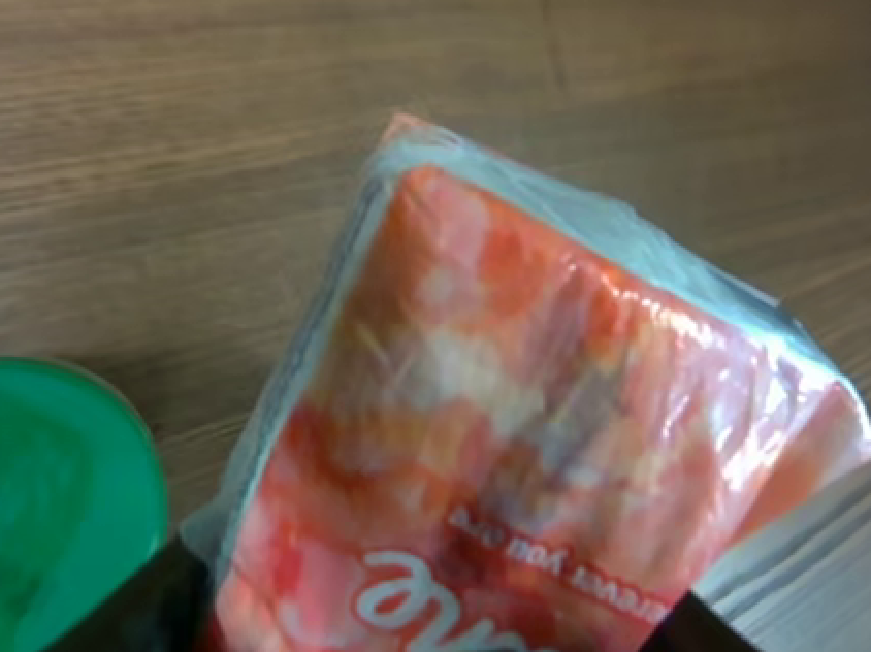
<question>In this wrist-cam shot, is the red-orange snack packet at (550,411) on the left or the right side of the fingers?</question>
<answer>That's right.</answer>
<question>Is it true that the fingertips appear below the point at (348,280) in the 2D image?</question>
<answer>Yes.</answer>
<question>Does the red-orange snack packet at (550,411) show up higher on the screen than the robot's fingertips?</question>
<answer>Yes.</answer>
